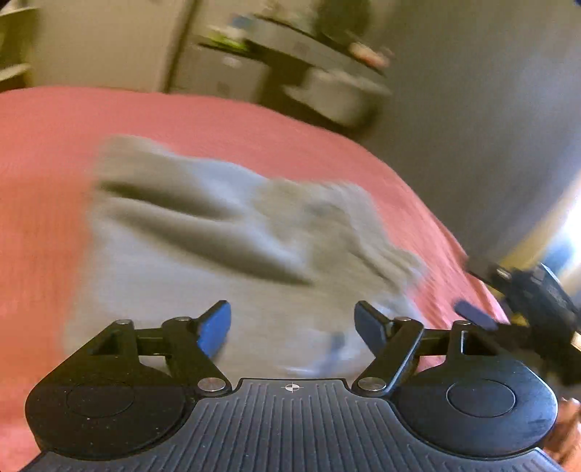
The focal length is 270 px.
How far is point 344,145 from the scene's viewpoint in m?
0.751

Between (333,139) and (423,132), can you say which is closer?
(333,139)

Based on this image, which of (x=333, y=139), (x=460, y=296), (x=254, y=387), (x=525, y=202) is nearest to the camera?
(x=254, y=387)

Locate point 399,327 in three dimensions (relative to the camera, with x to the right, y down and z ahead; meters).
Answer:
(0.043, 0.035, 0.101)

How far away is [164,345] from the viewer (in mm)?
82

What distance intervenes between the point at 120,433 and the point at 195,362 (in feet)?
0.111

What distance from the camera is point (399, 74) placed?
1.503 meters

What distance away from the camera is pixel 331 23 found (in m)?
1.470

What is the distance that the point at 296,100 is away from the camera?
150.3 centimetres

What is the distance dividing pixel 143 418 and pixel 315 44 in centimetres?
173.1

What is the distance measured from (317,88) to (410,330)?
1562mm

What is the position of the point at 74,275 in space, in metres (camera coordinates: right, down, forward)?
(-0.174, 0.028, 0.165)

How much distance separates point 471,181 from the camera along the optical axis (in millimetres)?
1149

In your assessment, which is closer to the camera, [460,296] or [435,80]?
[460,296]

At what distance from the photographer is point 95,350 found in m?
0.068

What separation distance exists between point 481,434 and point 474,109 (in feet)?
5.218

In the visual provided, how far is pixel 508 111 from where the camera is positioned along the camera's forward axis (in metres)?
0.928
